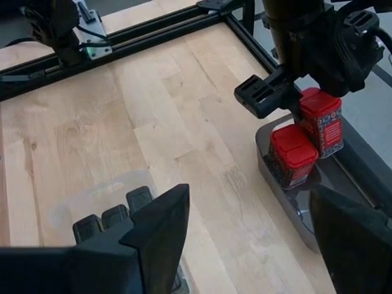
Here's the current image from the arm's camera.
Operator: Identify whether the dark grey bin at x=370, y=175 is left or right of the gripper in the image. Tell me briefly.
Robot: Relative to the gripper, the dark grey bin at x=370, y=175 is on the right.
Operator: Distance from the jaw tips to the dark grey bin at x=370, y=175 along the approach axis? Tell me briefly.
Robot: The axial distance from the jaws to the dark grey bin at x=370, y=175 is 26.2 cm.
